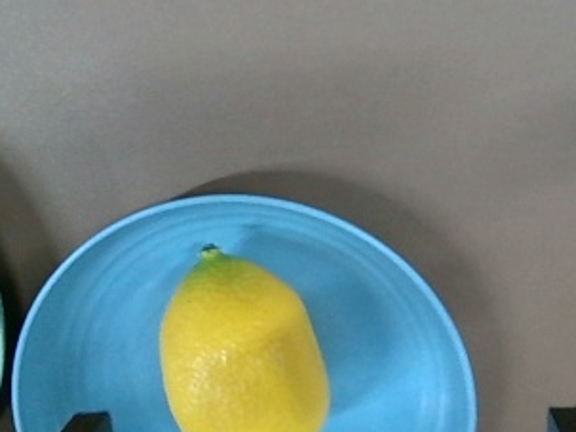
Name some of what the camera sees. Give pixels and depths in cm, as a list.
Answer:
- yellow-orange lemon (244,358): 28.2 cm
- blue plate (394,358): 32.5 cm

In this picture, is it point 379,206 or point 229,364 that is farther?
point 379,206

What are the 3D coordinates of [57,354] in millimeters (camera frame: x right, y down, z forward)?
(-98, 59, 337)

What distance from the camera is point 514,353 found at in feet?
1.079

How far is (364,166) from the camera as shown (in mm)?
312

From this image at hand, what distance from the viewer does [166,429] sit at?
354mm

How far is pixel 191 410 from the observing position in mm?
289

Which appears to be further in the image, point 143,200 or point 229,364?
point 143,200

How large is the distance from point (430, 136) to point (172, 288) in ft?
0.421

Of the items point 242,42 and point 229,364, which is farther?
point 242,42

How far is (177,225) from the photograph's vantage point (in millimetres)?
310

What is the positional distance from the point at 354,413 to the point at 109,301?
0.118 metres

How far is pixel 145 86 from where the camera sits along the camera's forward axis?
31.4cm

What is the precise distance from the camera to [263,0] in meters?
0.296

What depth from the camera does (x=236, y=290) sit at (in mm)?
292

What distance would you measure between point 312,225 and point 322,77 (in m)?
0.061

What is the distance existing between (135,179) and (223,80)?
0.059 meters

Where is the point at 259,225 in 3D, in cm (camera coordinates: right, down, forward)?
(-1.1, 0.3, 30.5)
